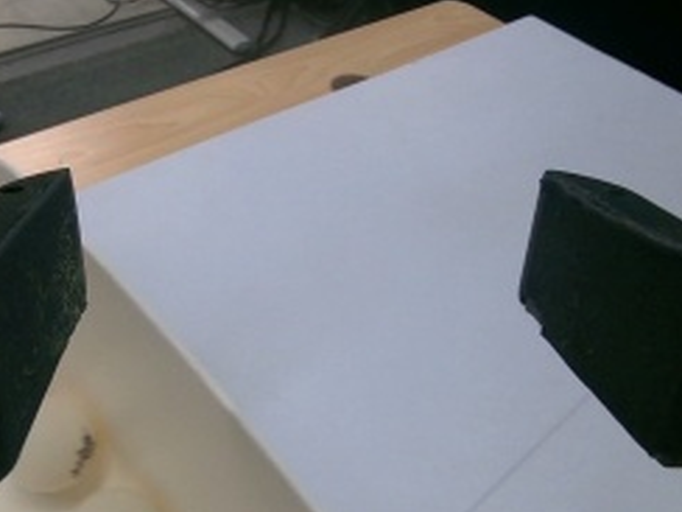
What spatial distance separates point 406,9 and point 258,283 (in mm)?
1546

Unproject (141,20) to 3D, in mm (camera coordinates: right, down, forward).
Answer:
(-665, -782, 1951)

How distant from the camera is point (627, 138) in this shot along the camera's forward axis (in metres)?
0.560

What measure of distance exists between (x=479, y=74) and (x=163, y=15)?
1713 mm

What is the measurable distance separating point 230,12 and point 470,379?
2.008 meters

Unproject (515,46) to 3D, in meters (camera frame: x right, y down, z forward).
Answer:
(0.178, -0.217, 0.655)

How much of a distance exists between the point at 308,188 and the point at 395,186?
2.58 inches

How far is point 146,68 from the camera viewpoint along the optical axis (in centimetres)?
176.4

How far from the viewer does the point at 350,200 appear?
43.5 cm

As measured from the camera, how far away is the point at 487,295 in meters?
0.395

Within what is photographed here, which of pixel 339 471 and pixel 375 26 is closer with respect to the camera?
pixel 339 471

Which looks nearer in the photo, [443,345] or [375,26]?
[443,345]

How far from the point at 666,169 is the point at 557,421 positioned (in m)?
0.296

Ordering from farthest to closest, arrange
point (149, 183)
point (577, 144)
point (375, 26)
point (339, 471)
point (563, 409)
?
point (375, 26) → point (577, 144) → point (149, 183) → point (563, 409) → point (339, 471)

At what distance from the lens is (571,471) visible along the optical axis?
1.050ft

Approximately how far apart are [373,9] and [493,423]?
1574 mm

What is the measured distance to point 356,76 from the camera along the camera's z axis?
1.965 feet

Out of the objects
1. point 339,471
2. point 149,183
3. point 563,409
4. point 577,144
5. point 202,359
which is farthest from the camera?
point 577,144

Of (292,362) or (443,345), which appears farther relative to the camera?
(443,345)

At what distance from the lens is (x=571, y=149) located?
1.745ft

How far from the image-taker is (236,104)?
1.745 ft

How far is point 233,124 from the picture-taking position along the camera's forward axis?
50.9 cm

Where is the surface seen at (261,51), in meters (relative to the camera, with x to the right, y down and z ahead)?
(-0.257, -0.649, 1.916)
